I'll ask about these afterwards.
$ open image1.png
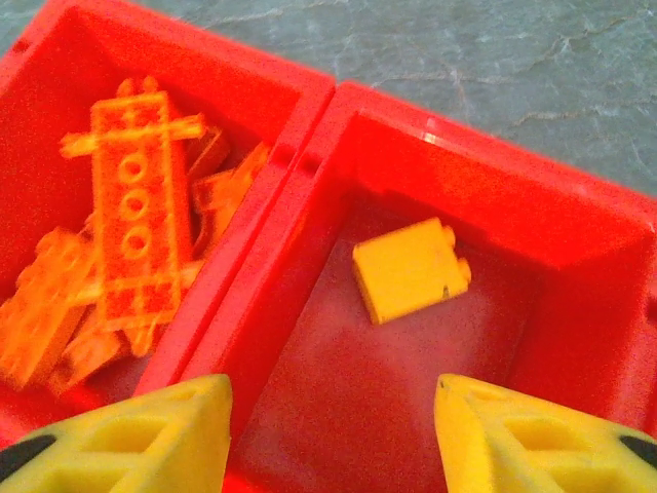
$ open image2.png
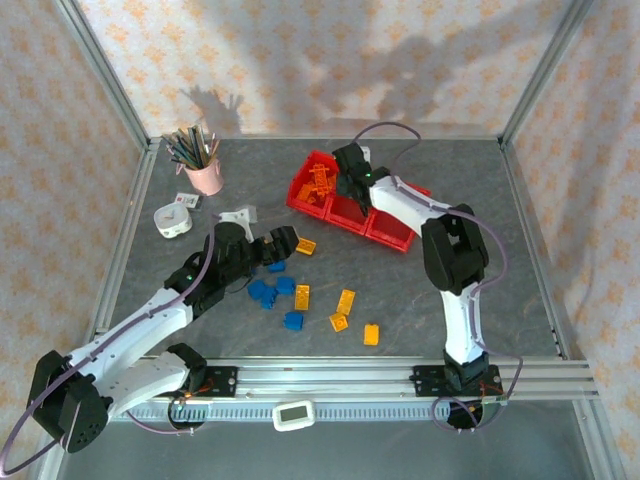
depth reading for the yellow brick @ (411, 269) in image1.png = 6.5 inches
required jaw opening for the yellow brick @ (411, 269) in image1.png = 1.6 inches
